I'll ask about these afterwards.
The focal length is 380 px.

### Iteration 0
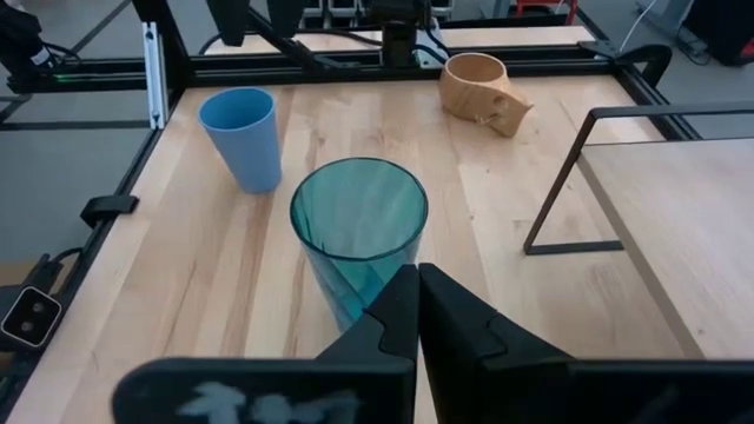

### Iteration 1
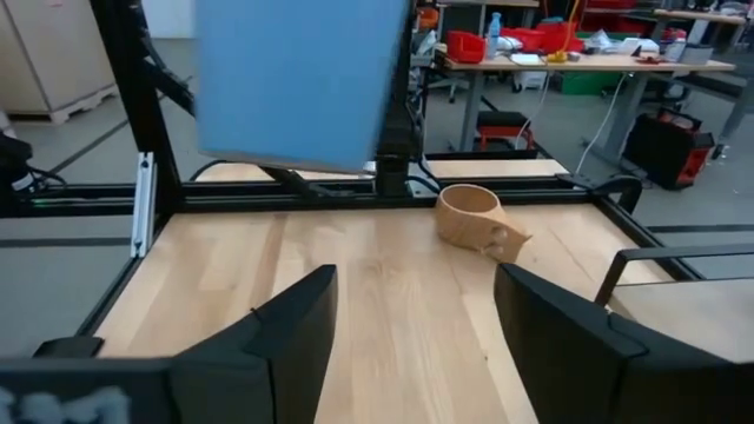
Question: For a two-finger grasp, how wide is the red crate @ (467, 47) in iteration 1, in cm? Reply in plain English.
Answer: Looks like 21.8 centimetres.

